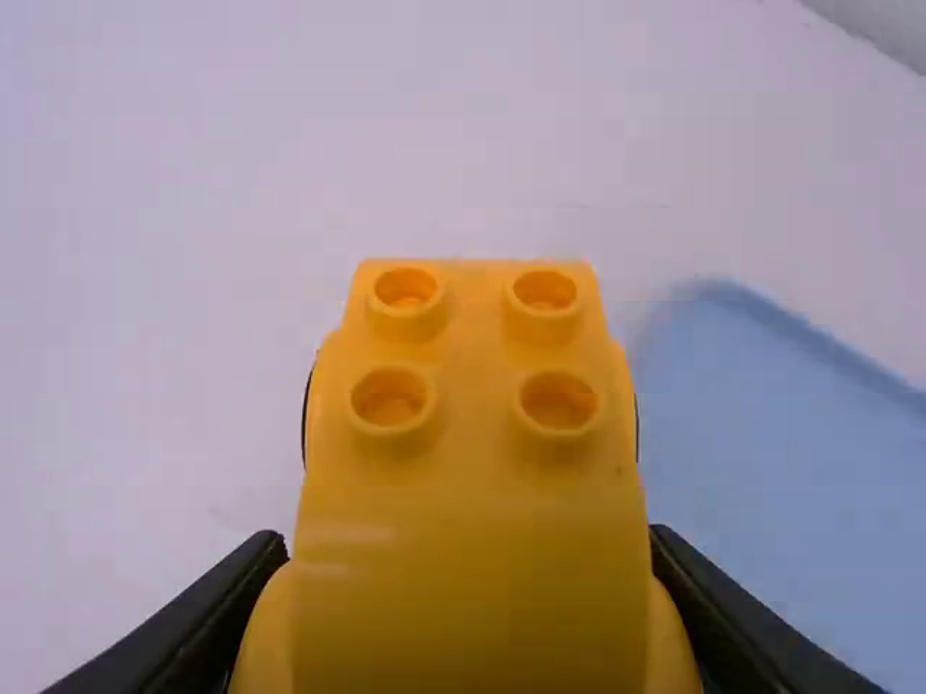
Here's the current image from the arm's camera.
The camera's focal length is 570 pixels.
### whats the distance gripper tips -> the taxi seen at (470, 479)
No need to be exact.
I'd put it at 0.04 meters.

